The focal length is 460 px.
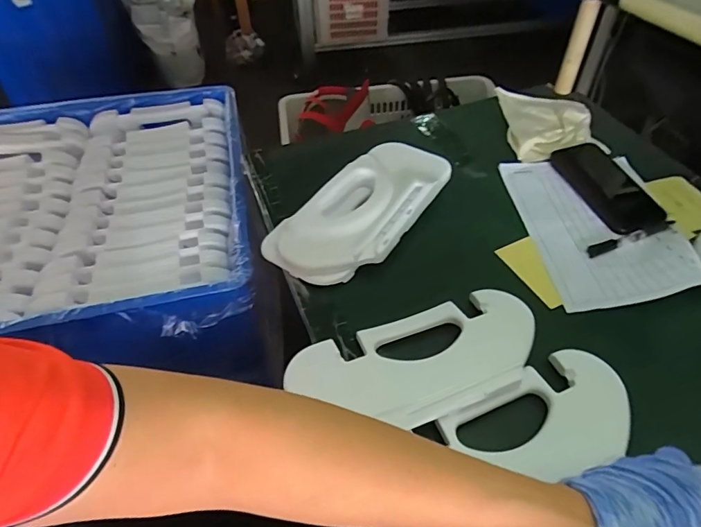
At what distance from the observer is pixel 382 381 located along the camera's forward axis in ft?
1.411

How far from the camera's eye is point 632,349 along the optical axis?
0.481 m

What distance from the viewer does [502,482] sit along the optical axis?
10.49 inches

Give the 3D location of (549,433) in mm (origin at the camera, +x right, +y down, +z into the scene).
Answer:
(178, 152, 412)

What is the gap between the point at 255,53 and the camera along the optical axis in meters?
2.557

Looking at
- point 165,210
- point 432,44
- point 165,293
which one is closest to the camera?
point 165,293

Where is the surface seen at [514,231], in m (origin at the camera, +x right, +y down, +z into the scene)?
(0.213, -0.042, 0.599)

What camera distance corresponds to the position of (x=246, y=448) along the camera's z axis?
252mm

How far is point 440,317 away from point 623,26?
5.265 ft

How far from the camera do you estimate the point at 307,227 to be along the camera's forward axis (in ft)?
1.843

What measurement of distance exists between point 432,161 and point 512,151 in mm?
163

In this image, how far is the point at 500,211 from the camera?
0.627 m

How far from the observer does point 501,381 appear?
427 millimetres

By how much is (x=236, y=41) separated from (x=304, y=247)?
2314mm

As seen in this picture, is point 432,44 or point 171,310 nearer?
point 171,310

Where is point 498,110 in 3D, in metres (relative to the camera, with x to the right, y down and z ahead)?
(0.253, -0.262, 0.788)

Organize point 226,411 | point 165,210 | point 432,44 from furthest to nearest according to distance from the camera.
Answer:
point 432,44, point 165,210, point 226,411

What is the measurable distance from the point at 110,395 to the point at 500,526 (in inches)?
8.71

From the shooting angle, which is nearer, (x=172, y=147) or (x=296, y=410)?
(x=296, y=410)

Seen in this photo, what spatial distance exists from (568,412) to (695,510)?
0.157 meters

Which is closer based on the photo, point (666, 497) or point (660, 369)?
point (666, 497)

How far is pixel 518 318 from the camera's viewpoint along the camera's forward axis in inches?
19.13

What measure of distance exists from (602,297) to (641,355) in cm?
7.7
